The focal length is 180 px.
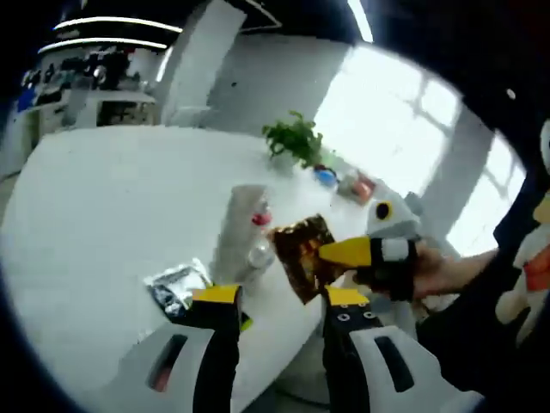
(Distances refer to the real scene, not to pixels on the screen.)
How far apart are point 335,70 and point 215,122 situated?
2401mm

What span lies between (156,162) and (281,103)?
2.491m

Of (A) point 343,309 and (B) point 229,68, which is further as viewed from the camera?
(B) point 229,68

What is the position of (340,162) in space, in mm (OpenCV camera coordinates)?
(827, -584, 2326)

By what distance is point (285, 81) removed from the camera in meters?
2.384

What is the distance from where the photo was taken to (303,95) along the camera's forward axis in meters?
2.328

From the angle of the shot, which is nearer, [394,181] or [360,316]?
[360,316]

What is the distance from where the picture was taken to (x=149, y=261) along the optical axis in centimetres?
25.5

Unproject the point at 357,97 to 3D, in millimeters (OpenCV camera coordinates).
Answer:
(1048, -1454, 1996)

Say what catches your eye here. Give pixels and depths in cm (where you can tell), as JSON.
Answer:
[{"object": "silver sachet", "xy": [176, 284], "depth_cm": 24.7}, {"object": "brown packet", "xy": [296, 249]}, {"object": "plant", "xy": [294, 138], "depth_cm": 93.8}]

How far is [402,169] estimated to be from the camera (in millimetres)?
1961

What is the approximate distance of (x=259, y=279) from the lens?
0.350 metres

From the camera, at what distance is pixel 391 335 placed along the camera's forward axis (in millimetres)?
47

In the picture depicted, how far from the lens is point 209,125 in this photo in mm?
3264

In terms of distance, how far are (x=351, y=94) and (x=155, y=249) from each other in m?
2.655

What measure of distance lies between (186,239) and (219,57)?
3.094 metres

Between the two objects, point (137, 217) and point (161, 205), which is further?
point (161, 205)

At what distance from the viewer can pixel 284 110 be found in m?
2.531
